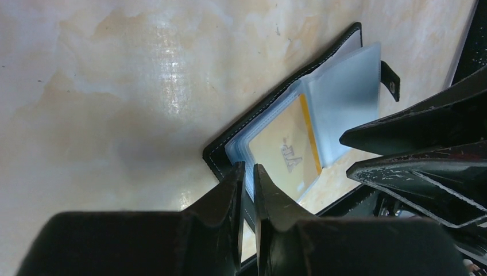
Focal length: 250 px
**Question:** Left or right: where is the gold card relative to the jaws?
**Answer:** Right.

**Question:** how far forward must the claw go to be level with the gold card
Measure in centimetres.
**Answer:** 2.3 cm.

